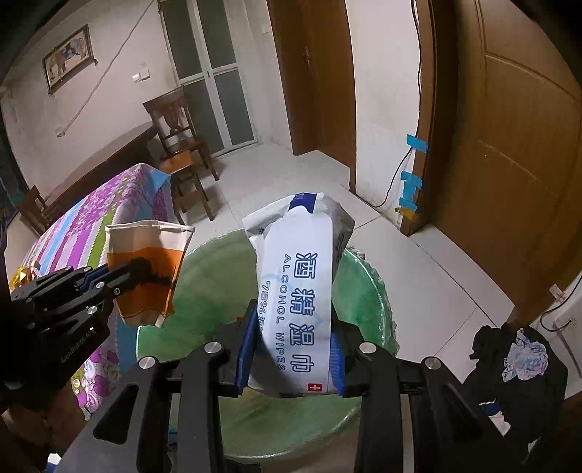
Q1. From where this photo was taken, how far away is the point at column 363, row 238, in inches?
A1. Roughly 46.9 inches from the viewpoint.

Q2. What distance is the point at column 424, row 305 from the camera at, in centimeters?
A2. That's 86.4 centimeters.

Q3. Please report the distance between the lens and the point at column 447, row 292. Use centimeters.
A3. About 87.5 centimeters.

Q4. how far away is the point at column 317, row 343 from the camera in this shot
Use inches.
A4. About 3.4 inches from the camera.

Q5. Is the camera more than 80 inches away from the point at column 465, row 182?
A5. no

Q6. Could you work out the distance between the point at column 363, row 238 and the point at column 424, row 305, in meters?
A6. About 0.499 meters, straight-line.

